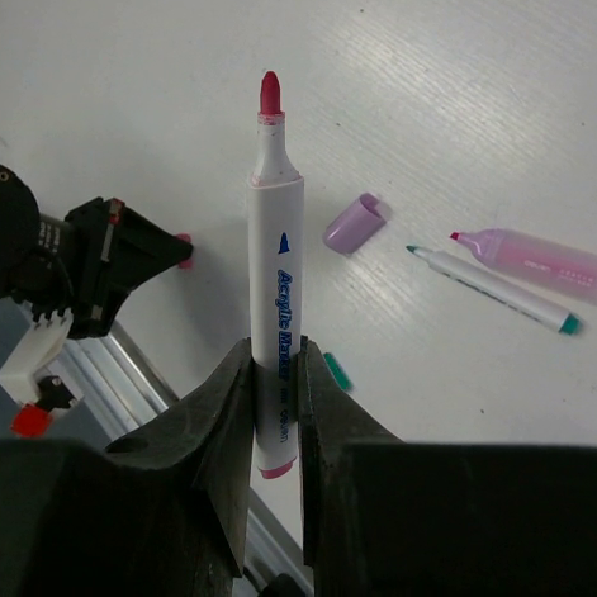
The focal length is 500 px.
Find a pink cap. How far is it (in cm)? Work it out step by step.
Location: (359, 222)
Endpoints: (330, 248), (378, 204)
Size in the image = √((378 − 330)² + (248 − 204)²) = 65 px
Real size ≈ 4.5 cm
Depth = focal length × real size / size in the image = 500 × 4.5 / 65 = 34.6 cm
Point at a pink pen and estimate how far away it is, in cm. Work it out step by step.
Location: (593, 279)
Endpoints: (537, 284), (551, 242)
Size in the image = √((551 − 537)² + (284 − 242)²) = 44 px
Real size ≈ 2.6 cm
Depth = focal length × real size / size in the image = 500 × 2.6 / 44 = 29.5 cm
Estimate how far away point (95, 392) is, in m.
0.528
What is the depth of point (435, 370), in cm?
33.3
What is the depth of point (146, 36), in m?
0.459
